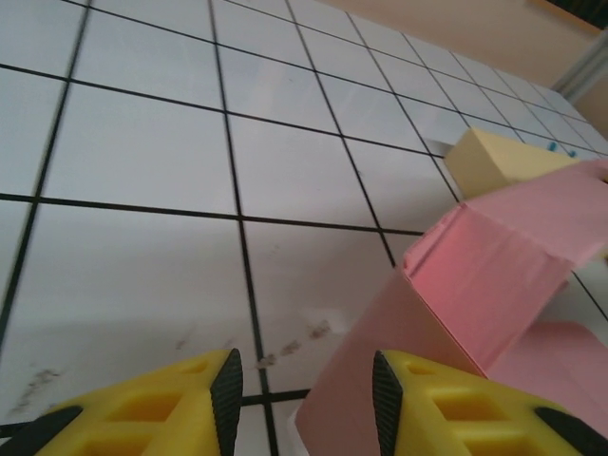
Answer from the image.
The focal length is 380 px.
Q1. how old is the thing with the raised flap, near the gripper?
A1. I can't tell its age from a photo.

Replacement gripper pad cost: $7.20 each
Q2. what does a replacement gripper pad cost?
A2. A replacement gripper pad costs $7.20.

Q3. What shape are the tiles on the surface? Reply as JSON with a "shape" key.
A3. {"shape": "square"}

Q4. State the lateral offset of the spot seen at (494, 157) with respect to the gripper tips.
A4. I'd say 15.7 centimeters right.

Q5. If the hand keeps moving straight where it points, how far until the fingertips are level with the spot seen at (494, 157)?
A5. Around 23.8 centimeters to go.

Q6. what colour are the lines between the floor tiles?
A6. The lines between the tiles are black.

